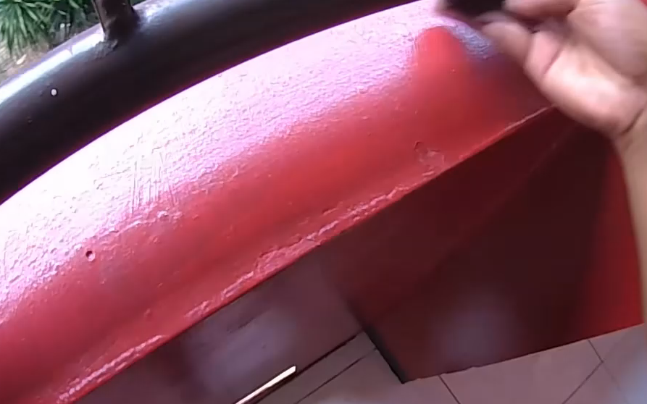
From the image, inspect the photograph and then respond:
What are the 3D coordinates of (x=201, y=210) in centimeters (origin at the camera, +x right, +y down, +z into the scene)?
(-6.4, 0.3, 22.7)

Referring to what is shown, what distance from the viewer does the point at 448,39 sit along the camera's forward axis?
30.1cm

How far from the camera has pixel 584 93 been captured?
0.199 meters

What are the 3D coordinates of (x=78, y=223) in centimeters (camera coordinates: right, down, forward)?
(-13.4, 0.7, 21.7)

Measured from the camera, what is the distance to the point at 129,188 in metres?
0.229

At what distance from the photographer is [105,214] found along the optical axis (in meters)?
0.222

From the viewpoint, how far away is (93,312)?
199mm

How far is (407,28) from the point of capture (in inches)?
11.79

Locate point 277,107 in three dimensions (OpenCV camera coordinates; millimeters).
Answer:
(-27, -56, 258)

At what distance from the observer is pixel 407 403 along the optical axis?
4.406 feet

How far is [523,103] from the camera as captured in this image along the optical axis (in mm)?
281

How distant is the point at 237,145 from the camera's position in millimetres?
245
